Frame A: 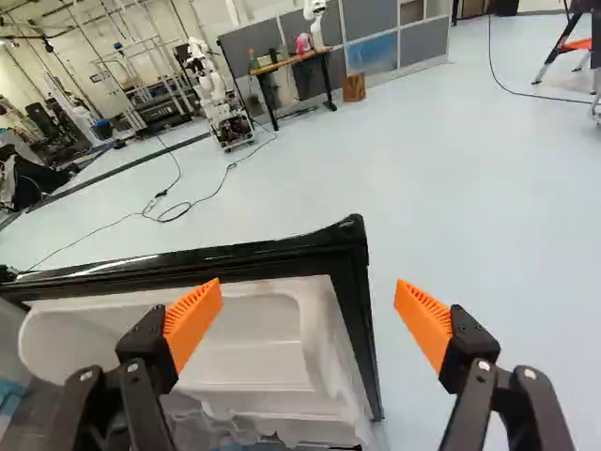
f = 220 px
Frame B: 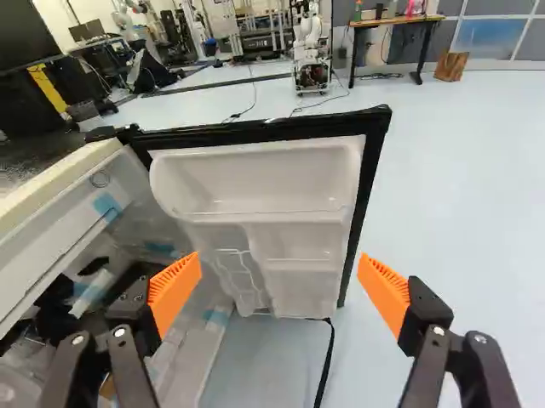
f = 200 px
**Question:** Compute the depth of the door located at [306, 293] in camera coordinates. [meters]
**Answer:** 0.69 m

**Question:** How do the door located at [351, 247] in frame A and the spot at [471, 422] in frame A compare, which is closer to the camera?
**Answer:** the spot at [471, 422] in frame A

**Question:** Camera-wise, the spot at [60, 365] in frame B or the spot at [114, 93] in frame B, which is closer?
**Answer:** the spot at [60, 365] in frame B

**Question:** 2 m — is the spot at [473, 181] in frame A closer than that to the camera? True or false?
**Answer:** true

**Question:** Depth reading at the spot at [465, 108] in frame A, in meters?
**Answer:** 2.29 m

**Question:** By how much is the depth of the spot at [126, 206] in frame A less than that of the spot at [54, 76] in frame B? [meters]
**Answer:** 0.39 m

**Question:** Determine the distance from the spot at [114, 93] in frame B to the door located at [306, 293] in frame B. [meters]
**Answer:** 6.38 m

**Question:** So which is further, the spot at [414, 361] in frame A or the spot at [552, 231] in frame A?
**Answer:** the spot at [552, 231] in frame A

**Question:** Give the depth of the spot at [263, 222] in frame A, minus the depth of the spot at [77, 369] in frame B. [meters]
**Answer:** 1.57 m

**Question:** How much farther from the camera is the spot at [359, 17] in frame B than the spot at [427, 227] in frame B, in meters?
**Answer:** 1.50 m

